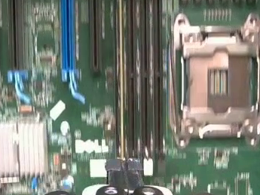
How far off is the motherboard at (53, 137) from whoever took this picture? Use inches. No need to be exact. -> 9 inches
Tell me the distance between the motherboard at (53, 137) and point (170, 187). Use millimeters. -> 102 millimeters
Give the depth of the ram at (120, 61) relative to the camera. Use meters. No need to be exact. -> 0.23 meters
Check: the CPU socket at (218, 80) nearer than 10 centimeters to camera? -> no
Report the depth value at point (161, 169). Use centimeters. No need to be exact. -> 23 centimeters
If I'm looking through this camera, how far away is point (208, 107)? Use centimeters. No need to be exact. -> 24 centimeters
